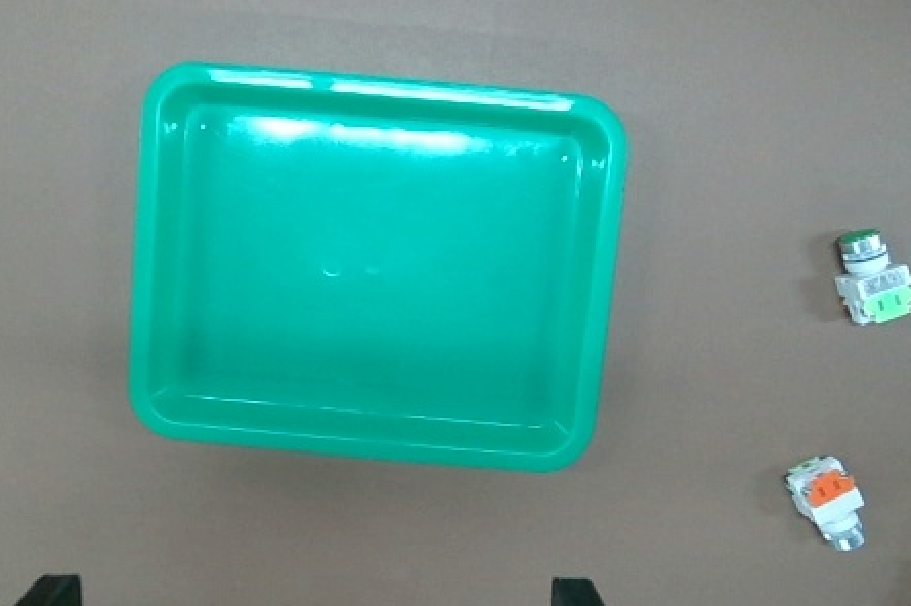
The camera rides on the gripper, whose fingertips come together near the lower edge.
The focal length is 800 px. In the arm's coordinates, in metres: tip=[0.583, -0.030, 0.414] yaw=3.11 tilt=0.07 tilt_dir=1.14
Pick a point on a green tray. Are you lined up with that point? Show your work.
Green tray: at (377, 256)
Going straight down, the gripper lands at: (369, 295)
Offset right in the picture ≈ 0.006 m
Offset up in the picture ≈ 0.028 m
Picture right, in the arm's axes = (cos(yaw), sin(yaw)) = (cos(3.11), sin(3.11)) = (-1.000, 0.032)
Picture up, in the arm's axes = (-sin(yaw), cos(yaw)) = (-0.032, -1.000)
Move = offset right × picture right + offset up × picture up = 0.006 × (-1.000, 0.032) + 0.028 × (-0.032, -1.000) = (-0.007, -0.028) m
Target = tip + move = (0.583, -0.030) + (-0.007, -0.028) = (0.576, -0.058) m
Length of the move = √((-0.007)² + (-0.028)²) = 0.029 m
Lined up (within 0.02 m)? 0.029 ≥ 0.02, so no
